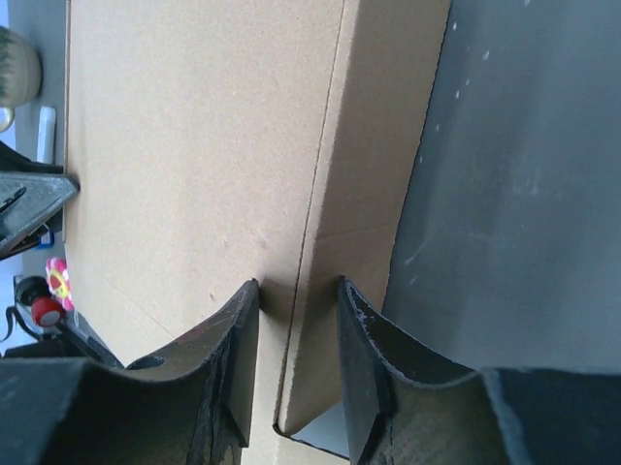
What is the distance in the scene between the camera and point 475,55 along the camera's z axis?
5.77 inches

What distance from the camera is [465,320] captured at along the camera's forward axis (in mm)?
158

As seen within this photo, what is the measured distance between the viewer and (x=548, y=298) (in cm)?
13.7

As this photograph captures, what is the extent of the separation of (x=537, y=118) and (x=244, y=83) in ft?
0.356

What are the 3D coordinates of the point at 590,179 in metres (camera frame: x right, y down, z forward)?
(0.094, -0.019, 0.126)

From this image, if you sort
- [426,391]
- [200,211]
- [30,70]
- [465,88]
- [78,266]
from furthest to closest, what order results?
[30,70], [78,266], [200,211], [465,88], [426,391]

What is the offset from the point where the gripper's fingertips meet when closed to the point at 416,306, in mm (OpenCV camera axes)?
(52, 12, 23)

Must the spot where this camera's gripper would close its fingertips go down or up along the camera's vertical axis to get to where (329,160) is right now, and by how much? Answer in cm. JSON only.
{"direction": "up", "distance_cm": 4.4}

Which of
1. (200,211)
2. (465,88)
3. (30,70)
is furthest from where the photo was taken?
(30,70)

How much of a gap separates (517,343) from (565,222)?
0.049m

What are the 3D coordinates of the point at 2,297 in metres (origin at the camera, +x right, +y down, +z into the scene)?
(-0.563, 0.114, 0.687)

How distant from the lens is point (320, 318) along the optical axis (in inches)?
5.69

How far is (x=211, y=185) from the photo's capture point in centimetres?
16.6

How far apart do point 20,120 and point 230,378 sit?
2.270 ft

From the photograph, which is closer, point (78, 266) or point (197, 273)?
point (197, 273)

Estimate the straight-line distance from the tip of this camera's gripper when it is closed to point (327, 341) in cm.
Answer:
2.5

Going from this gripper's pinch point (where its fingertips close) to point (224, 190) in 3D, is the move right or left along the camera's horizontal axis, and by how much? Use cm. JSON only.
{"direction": "left", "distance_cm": 3.2}

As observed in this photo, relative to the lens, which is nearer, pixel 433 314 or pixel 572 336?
pixel 572 336

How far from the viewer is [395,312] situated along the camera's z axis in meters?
0.180

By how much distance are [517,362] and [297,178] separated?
110 mm

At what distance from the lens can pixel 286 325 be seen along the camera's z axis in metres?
0.140

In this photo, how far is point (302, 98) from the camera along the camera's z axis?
0.127 metres

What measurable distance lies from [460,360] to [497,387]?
0.458 feet

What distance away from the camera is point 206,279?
0.574 feet

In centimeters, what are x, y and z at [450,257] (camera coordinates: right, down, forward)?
(5.9, 0.9, 16.0)

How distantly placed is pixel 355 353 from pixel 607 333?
92mm
